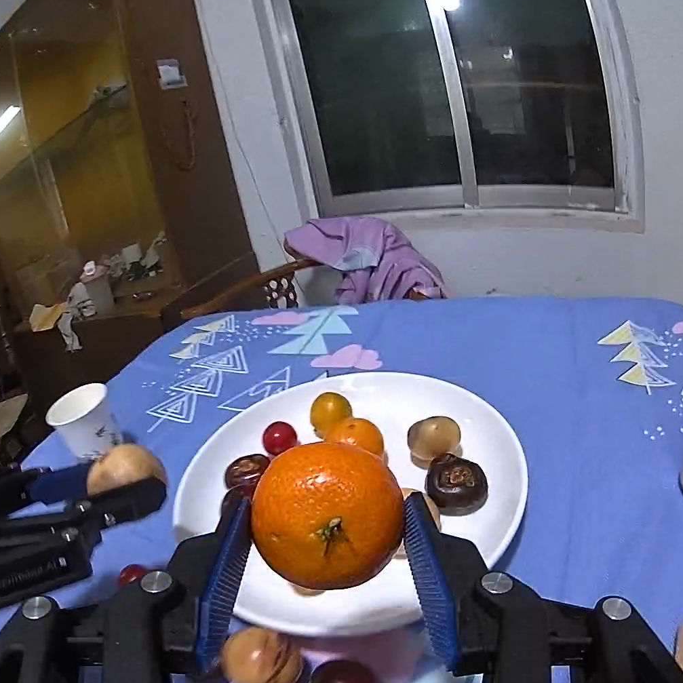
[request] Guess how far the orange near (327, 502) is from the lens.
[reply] 11.0 cm
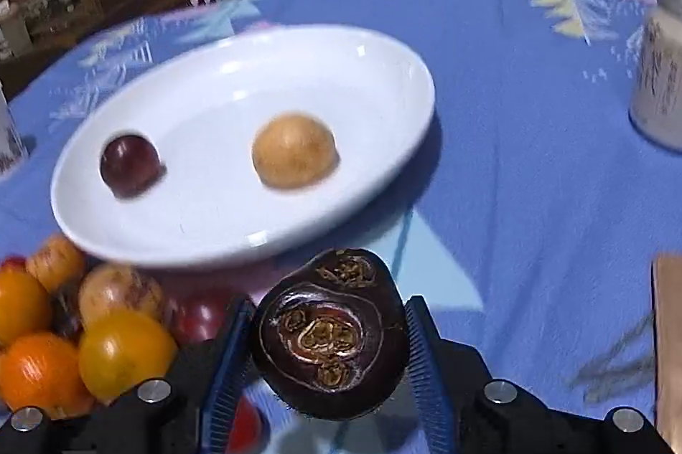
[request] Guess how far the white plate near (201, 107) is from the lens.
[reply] 34.4 cm
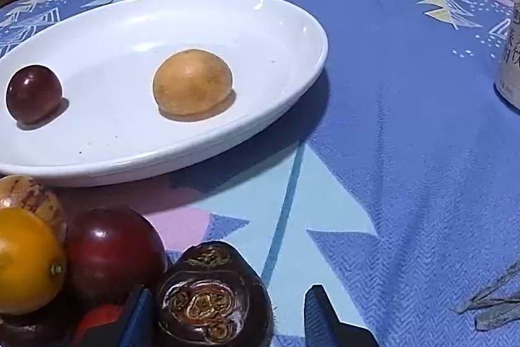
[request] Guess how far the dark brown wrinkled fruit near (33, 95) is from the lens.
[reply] 21.5 cm
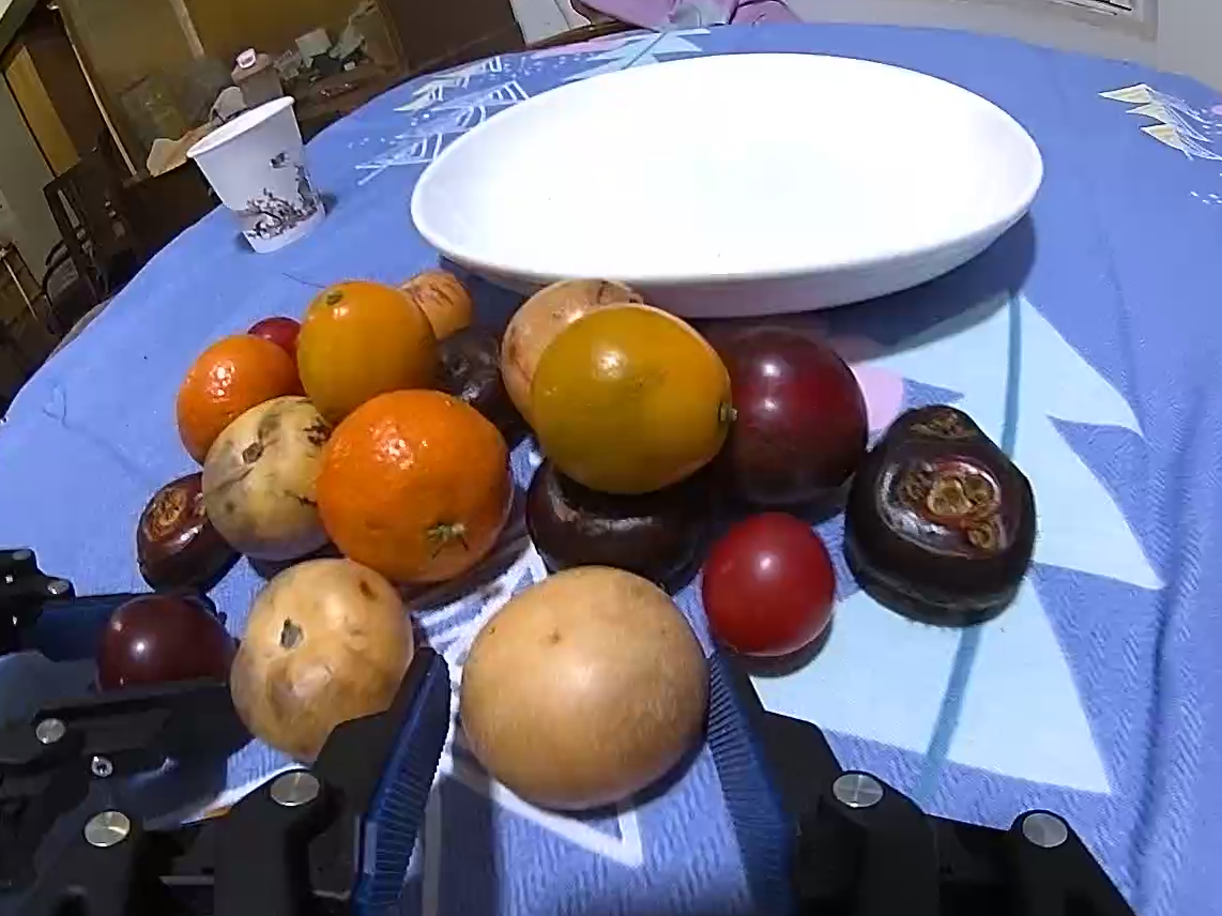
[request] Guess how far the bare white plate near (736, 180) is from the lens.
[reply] 25.4 cm
